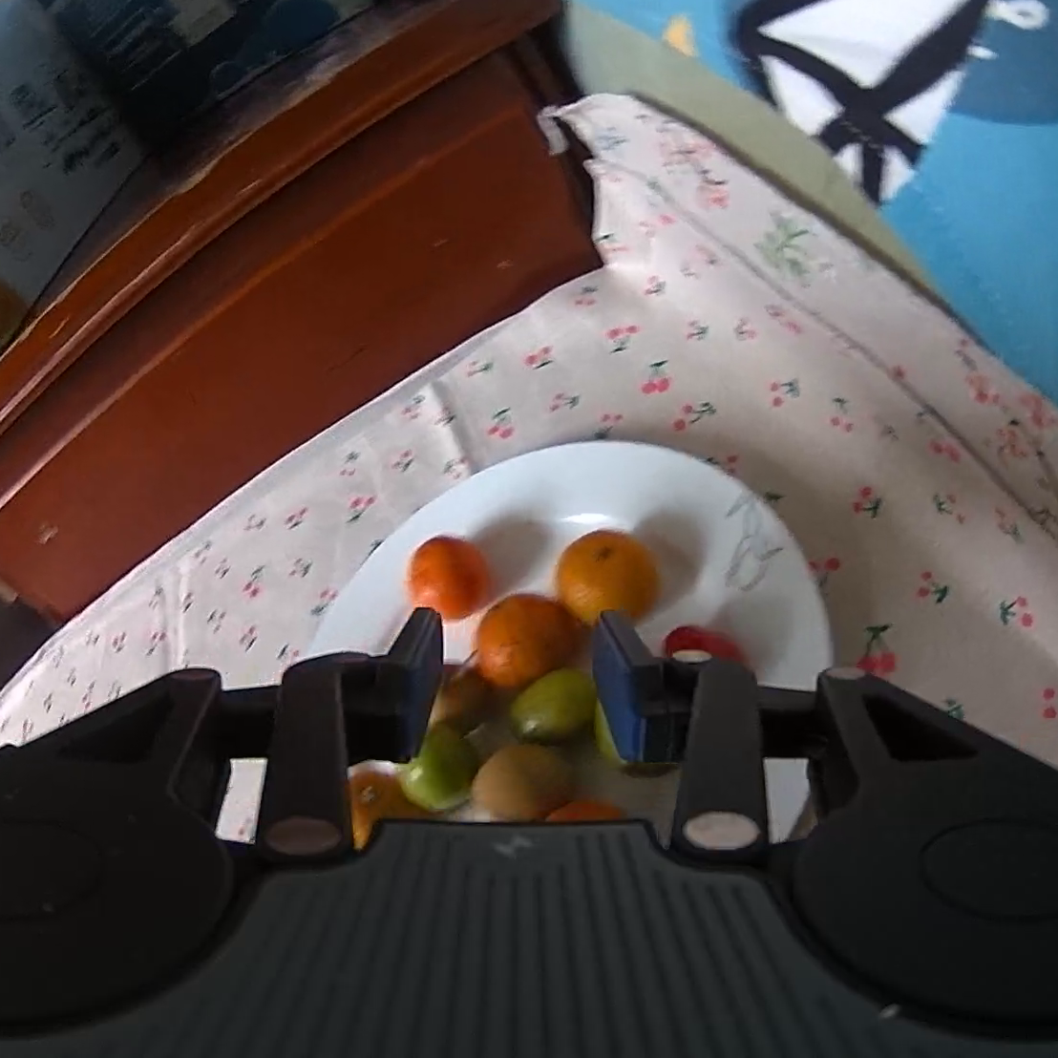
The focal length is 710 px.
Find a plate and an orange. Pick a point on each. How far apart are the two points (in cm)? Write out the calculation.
Plate: pixel (712, 505), depth: about 24.0 cm
Orange: pixel (526, 639), depth: about 22.5 cm
Gap in the image plane: about 7.7 cm
Depth gap = 24.0 - 22.5 = 1.5 cm
Total distance = sqrt(gap in the image plane^2 + depth gap^2) = sqrt(7.7^2 + 1.5^2) = 7.8 cm
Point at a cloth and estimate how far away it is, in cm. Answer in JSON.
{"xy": [903, 410], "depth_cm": 19.1}
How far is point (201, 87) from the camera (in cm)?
45.3
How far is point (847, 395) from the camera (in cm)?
22.6
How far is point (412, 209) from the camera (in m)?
0.325
